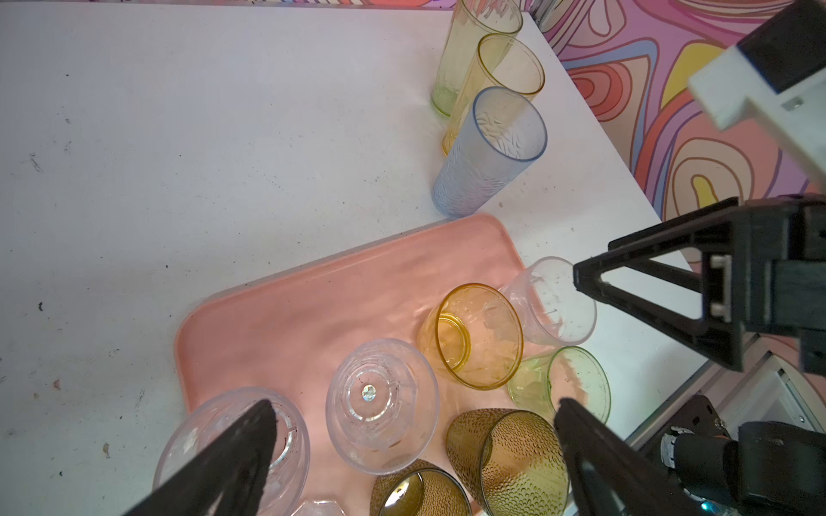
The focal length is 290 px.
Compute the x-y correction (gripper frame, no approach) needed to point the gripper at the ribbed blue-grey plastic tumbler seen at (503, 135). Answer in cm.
Right by 10.3 cm / up by 5.1 cm.
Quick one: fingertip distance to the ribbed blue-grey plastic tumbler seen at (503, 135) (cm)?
Approximately 31.5 cm.
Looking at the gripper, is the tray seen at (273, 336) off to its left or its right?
Left.
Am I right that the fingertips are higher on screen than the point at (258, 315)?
No.
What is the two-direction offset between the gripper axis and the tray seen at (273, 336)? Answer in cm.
Left by 13.6 cm / down by 10.5 cm.
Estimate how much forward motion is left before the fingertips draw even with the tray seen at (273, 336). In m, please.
Approximately 0.153 m.
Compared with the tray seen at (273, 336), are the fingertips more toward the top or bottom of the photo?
Bottom.
